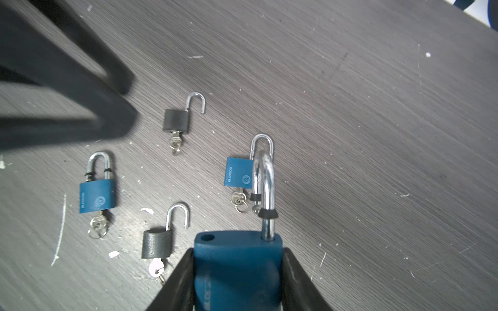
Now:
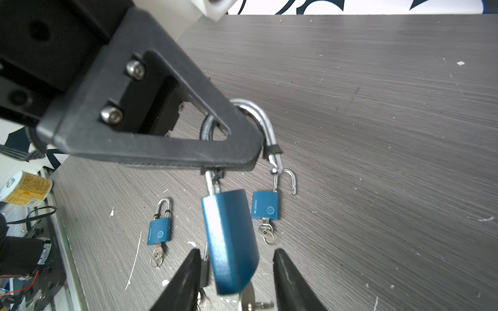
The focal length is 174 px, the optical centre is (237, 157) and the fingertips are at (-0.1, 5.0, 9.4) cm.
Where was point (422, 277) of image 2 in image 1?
[357, 236]
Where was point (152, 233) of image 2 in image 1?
[86, 199]
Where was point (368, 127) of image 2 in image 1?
[347, 102]
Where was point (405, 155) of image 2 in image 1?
[368, 136]
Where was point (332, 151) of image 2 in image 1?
[311, 121]
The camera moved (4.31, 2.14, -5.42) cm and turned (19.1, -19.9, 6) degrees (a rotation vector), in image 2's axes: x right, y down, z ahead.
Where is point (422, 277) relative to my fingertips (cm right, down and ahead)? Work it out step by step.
Same point in image 1: (357, 236)
Lens distortion: small
With the camera's turn undone = (357, 236) rotated by (-19.1, 19.9, -6) degrees = (580, 367)
Parallax in x = 580 - 422 = 158 px
Pixels from centre = 580 - 237 = 343 px
Depth = (focal length * move right - pixels from centre * move ahead) / parallax = (174 * 4.31 - 343 * (-5.42)) / 158 = (749.94 - (-1859.06)) / 158 = 2609 / 158 = 16.5 cm
Right of the camera ~ 17.6 cm
Down from the camera ~ 10.6 cm
Offset = (right, down, depth) - fingertips = (17.6, 10.6, 16.5) - (-0.1, 5.0, 9.4) = (17.7, 5.6, 7.1) cm
Between the fingers? no
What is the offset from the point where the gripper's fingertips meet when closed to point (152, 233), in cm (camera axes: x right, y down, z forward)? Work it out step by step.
Same point in image 1: (86, 199)
Lens distortion: small, but non-square pixels can throw off triangulation
Estimated depth ~ 28.3 cm
Right of the camera ~ -13.8 cm
Down from the camera ~ 11.5 cm
Offset = (right, down, depth) - fingertips = (-13.8, 11.5, 28.3) - (-0.1, 5.0, 9.4) = (-13.7, 6.5, 18.9) cm
Between the fingers? no
